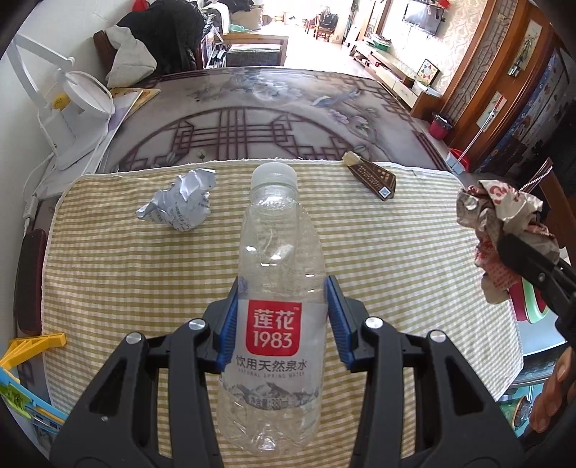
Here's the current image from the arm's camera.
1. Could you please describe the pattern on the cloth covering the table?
The cloth has thin horizontal stripes in yellowish and pale tones.
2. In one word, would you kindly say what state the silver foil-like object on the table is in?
Crumpled
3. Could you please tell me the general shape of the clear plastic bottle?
Tall and roughly cylindrical
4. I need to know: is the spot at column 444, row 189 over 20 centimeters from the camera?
yes
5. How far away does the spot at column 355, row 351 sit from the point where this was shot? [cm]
6.6
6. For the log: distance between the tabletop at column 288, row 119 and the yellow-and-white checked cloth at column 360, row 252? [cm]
26.5
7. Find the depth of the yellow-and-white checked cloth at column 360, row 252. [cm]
25.1
